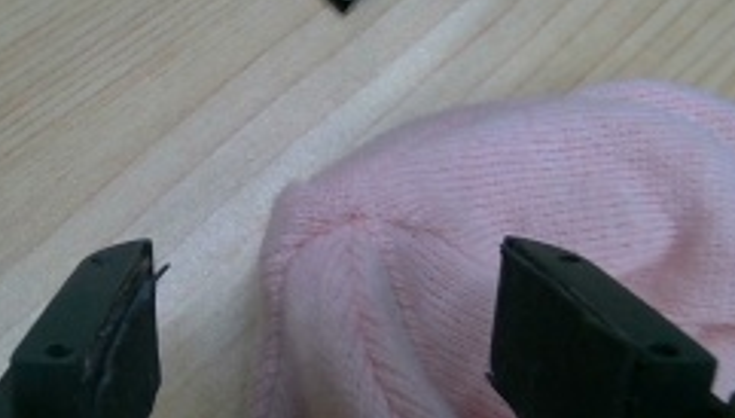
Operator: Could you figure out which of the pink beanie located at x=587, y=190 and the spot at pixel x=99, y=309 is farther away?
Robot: the pink beanie located at x=587, y=190
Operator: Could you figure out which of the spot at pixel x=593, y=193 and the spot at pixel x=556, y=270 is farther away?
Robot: the spot at pixel x=593, y=193
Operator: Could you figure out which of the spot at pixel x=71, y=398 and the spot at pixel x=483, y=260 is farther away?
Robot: the spot at pixel x=483, y=260
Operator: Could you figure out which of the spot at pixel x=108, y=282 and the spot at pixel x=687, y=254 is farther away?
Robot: the spot at pixel x=687, y=254
